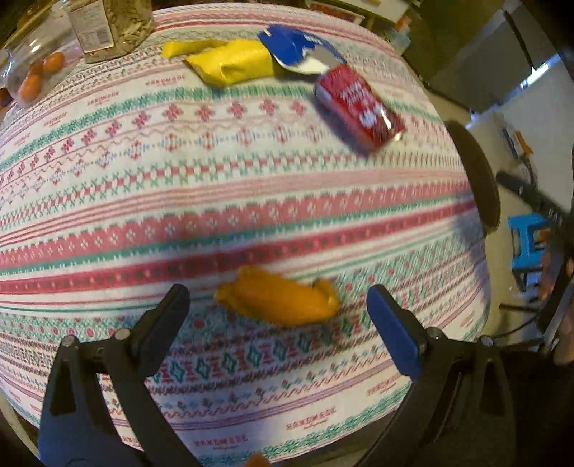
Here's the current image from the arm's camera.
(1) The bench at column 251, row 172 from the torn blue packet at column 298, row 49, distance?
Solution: That's roughly 5.4 inches.
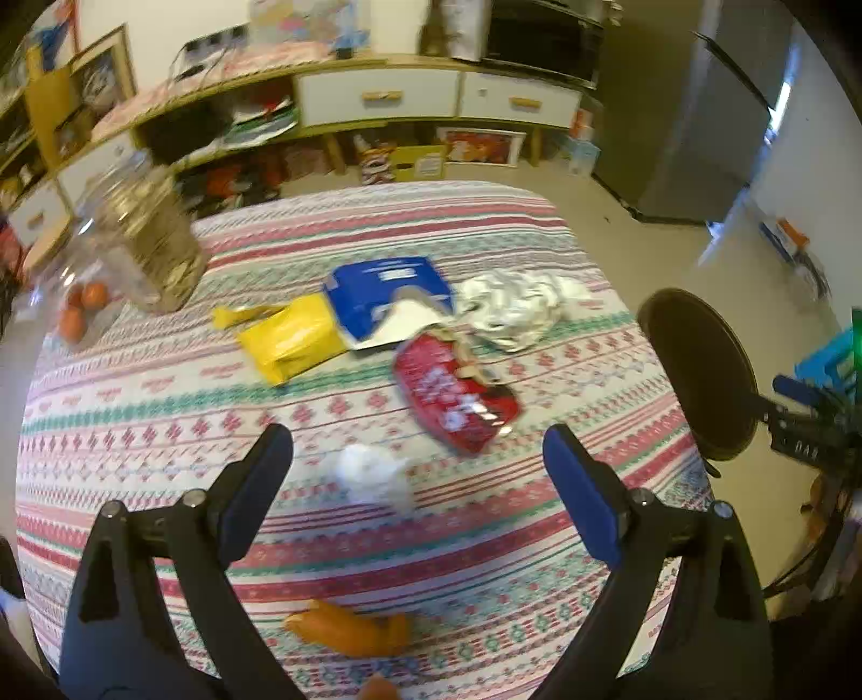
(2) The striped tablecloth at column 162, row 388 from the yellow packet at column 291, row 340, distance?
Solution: That's roughly 5.1 inches.
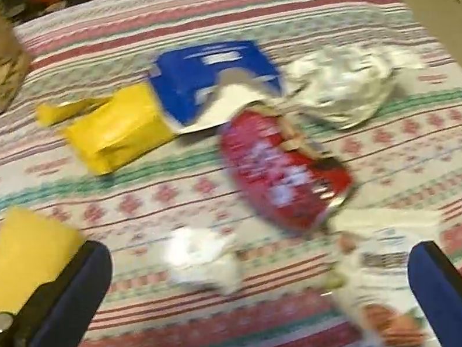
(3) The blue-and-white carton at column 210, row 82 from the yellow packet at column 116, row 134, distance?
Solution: That's roughly 3.1 inches.
